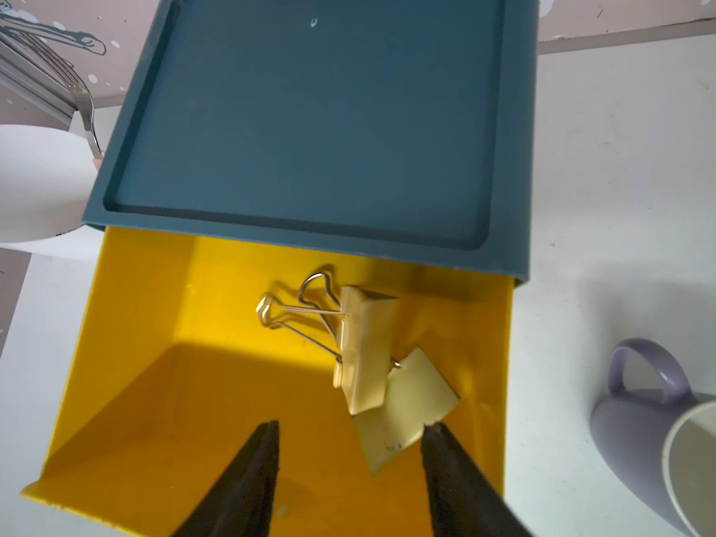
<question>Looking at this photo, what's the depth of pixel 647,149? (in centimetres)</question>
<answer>31.7 centimetres.</answer>
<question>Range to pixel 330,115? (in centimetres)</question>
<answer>12.4 centimetres.</answer>
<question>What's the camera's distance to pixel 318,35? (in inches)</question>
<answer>5.4 inches.</answer>
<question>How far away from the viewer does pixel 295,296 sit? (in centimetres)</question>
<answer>17.6 centimetres.</answer>
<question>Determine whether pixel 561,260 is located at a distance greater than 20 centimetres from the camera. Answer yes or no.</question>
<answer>Yes.</answer>
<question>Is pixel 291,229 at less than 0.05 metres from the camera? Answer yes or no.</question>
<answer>No.</answer>
